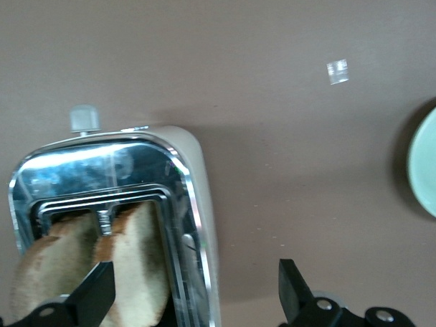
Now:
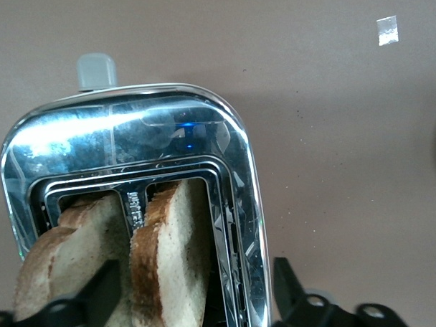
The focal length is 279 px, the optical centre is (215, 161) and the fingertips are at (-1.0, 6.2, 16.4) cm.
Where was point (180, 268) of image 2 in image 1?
[137, 268]
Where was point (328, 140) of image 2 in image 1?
[291, 165]
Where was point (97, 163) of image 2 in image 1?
[77, 190]
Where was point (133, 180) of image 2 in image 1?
[104, 201]
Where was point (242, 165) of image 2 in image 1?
[183, 192]
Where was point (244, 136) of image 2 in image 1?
[184, 170]
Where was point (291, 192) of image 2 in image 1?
[260, 210]
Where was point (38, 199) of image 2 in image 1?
[35, 215]
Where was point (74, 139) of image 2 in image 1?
[62, 172]
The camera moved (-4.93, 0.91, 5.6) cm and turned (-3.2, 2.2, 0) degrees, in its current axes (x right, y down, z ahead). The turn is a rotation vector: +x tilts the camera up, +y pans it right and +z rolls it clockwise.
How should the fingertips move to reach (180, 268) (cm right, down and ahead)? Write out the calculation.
Match in image 1: (137, 268)
Lens distortion: small
Corrected for the turn = (137, 268) rotated by (3.2, -2.2, 0) degrees = (127, 252)
Disparity in x = 127 - 180 = -53 px
Pixels from centre = 127 - 215 = -88 px
Depth = (focal length · move right - pixels from centre · move ahead) / disparity = (279 · (-4.93) - (-88) · 5.6) / (-53) = (-1375.47 - (-492.8)) / (-53) = -882.67 / (-53) = 16.7 cm
Right of the camera = (x - centre x) · depth / focal length = (180 - 215) · 16.7 / 279 = -2.1 cm
Down from the camera = (y - centre y) · depth / focal length = (268 - 161) · 16.7 / 279 = 6.4 cm
Offset = (right, down, depth) - fingertips = (-2.1, 6.4, 16.7) - (-1.0, 6.2, 16.4) = (-1.1, 0.2, 0.3) cm
If I closed now, would that point be between the fingertips? yes
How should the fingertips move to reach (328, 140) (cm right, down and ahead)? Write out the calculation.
Match in image 1: (291, 165)
Lens distortion: small
Corrected for the turn = (291, 165) rotated by (3.2, -2.2, 0) degrees = (280, 149)
Disparity in x = 280 - 328 = -48 px
Pixels from centre = 280 - 215 = 65 px
Depth = (focal length · move right - pixels from centre · move ahead) / disparity = (279 · (-4.93) - 65 · 5.6) / (-48) = (-1375.47 - 364) / (-48) = -1739.47 / (-48) = 36.2 cm
Right of the camera = (x - centre x) · depth / focal length = (328 - 215) · 36.2 / 279 = 14.7 cm
Down from the camera = (y - centre y) · depth / focal length = (140 - 161) · 36.2 / 279 = -2.7 cm
Offset = (right, down, depth) - fingertips = (14.7, -2.7, 36.2) - (-1.0, 6.2, 16.4) = (15.7, -8.9, 19.8) cm
If I closed now, would that point be between the fingertips? no
